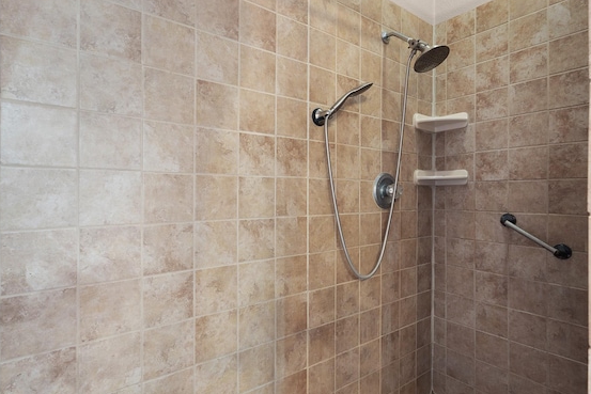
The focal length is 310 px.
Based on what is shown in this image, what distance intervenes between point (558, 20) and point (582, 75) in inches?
10.3

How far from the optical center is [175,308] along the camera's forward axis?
87 centimetres

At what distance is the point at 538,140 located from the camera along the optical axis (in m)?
1.33

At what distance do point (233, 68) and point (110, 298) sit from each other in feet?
2.45

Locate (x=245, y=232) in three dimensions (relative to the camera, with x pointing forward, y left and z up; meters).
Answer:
(1.00, 0.16, -0.12)

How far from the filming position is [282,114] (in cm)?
109

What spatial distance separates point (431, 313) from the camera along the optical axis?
5.59 ft

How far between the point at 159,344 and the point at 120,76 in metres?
0.73

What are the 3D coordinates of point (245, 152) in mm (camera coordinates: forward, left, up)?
(1002, 164, 146)

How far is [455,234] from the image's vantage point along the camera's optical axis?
1614mm

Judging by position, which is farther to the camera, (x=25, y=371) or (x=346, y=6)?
(x=346, y=6)

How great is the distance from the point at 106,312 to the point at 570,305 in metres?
1.68

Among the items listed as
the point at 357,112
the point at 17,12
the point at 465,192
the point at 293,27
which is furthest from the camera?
the point at 465,192

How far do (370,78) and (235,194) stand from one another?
33.0 inches

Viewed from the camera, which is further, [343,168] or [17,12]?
[343,168]

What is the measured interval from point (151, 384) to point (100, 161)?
0.61m

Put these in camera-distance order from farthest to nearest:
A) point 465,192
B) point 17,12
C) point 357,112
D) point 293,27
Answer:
point 465,192
point 357,112
point 293,27
point 17,12

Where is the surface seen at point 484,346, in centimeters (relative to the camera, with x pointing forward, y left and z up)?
(150, -93, -74)

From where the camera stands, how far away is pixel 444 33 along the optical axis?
166 centimetres

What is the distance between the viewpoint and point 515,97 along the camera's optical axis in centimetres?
140

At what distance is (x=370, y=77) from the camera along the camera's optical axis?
138 cm

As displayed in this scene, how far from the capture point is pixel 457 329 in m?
1.60

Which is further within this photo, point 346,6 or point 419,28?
point 419,28
